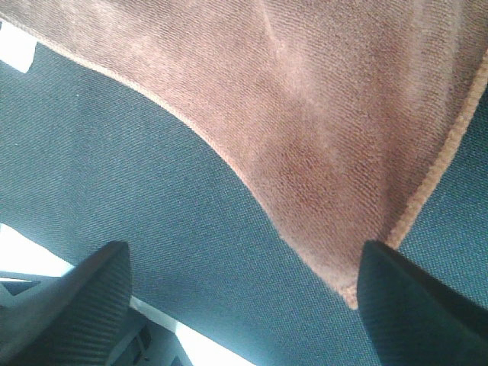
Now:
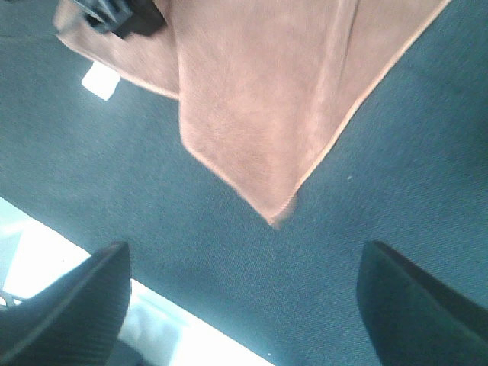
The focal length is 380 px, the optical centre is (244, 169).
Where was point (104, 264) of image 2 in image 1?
on the gripper
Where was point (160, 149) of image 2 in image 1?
[108, 136]
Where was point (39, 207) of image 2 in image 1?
out of view
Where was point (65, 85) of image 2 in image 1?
out of view
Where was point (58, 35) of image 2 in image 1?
out of view
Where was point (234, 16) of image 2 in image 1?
out of view
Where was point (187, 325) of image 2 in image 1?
hidden
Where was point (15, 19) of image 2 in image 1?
out of view
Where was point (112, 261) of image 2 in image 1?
on the gripper
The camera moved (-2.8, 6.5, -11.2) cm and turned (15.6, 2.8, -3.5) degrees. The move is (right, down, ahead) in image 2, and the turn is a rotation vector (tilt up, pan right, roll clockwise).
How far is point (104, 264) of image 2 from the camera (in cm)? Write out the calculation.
In image 1: it moves with the camera, so can't triangulate
Depth ≈ 9.6 cm
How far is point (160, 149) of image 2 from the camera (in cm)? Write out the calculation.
In image 1: (108, 136)
Lens distortion: small
With the camera's turn undone = (108, 136) rotated by (-15.6, -2.8, 3.5) degrees = (84, 232)
Shift in y = 232 - 149 = 83 px
Pixels from centre = 232 - 169 = 63 px
Depth = (focal length * move down - pixels from centre * move ahead) / shift = (380 * 6.5 - 63 * (-11.2)) / 83 = (2470 - (-705.6)) / 83 = 3175.6 / 83 = 38.3 cm
